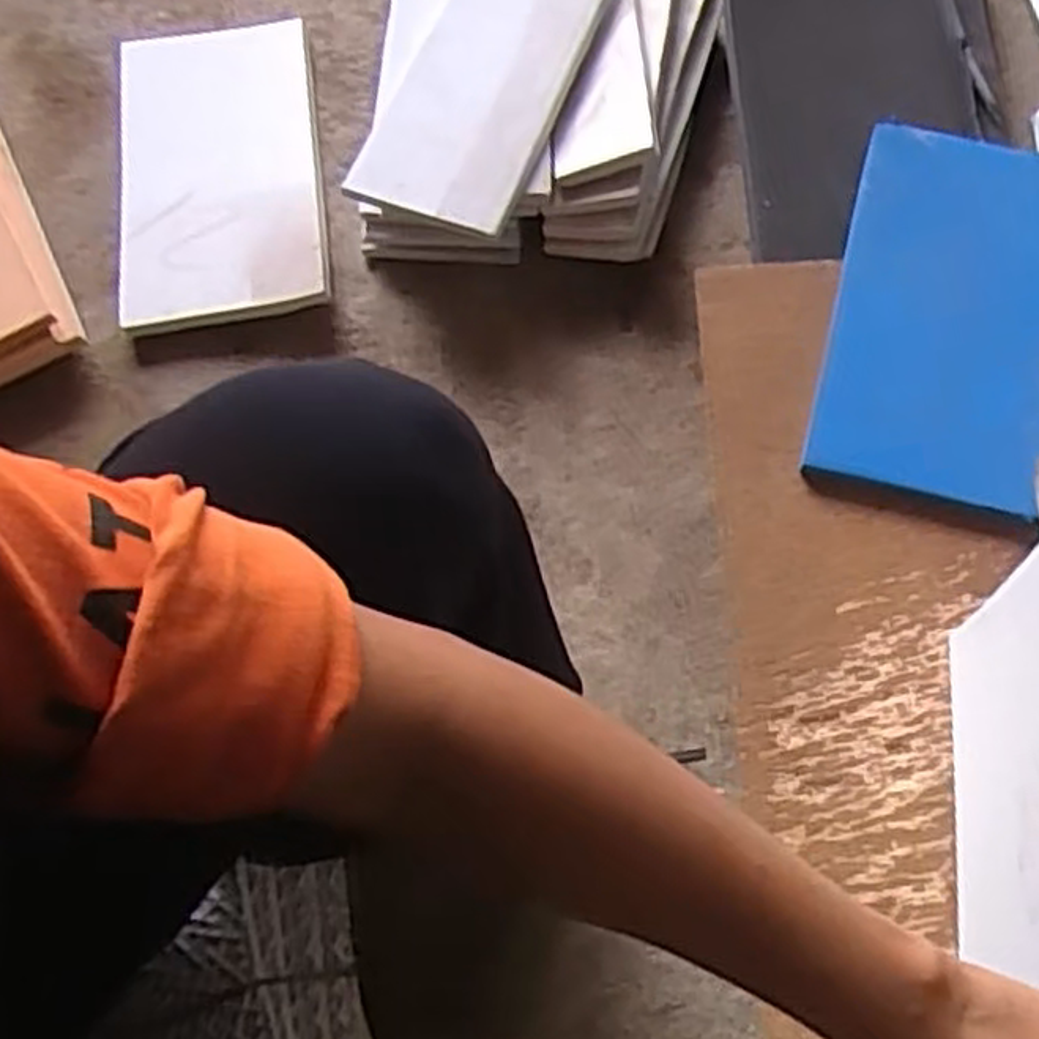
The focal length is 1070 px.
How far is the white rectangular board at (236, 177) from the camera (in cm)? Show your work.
Edges: (224, 29), (222, 323)
Physical size ≈ 23.9 cm
Apparent size = √((224 - 222)² + (323 - 29)²) = 294 px
Distance from the camera = focal length × physical size / apparent size = 1070 × 23.9 / 294 = 87.0 cm
